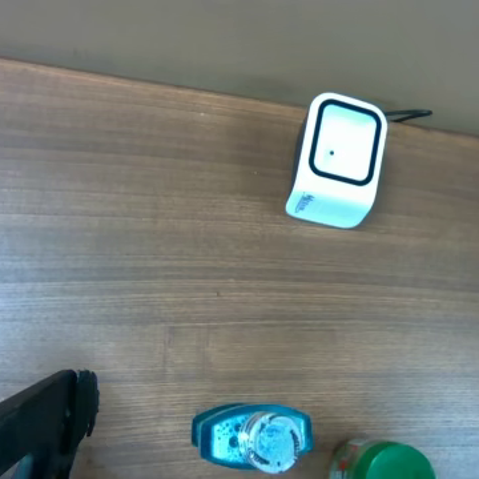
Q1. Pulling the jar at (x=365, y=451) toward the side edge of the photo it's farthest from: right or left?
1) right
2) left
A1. 2

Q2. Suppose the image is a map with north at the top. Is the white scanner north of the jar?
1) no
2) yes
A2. 2

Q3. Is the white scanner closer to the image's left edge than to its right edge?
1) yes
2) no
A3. 2

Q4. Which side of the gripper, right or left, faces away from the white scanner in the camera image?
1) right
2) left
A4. 2

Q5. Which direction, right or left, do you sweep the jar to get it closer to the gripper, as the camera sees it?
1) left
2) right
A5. 1

